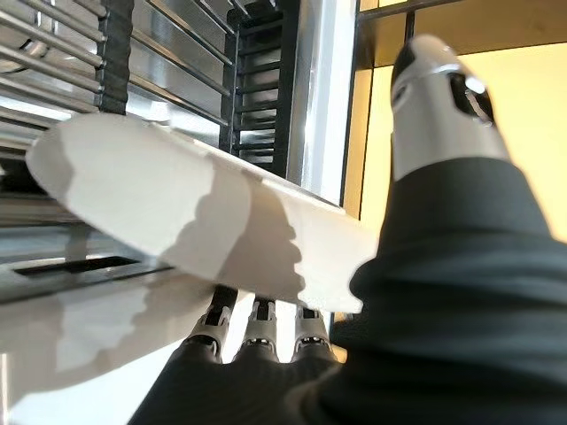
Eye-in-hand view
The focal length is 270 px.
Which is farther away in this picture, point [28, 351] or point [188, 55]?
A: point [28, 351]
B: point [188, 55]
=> B: point [188, 55]
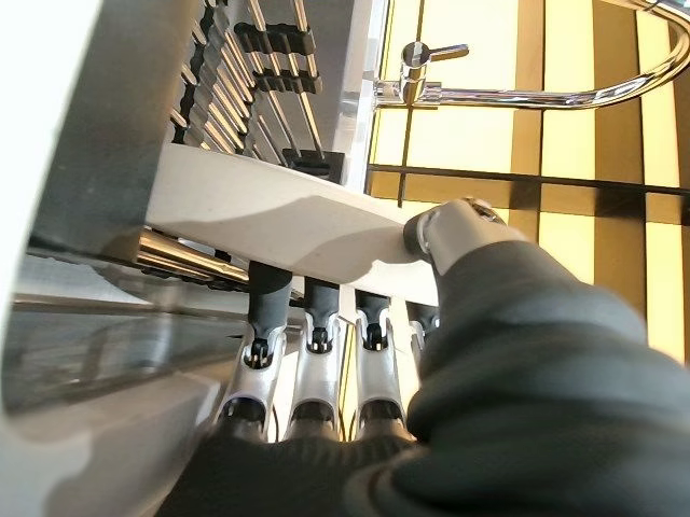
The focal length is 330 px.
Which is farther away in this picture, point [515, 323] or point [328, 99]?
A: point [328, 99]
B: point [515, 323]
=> A: point [328, 99]
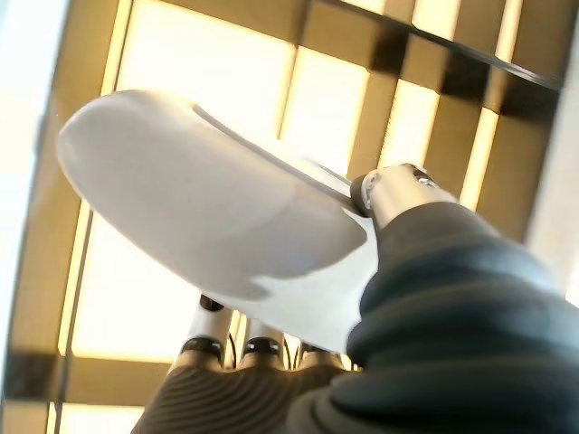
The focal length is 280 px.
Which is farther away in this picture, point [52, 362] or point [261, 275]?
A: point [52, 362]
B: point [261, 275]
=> A: point [52, 362]
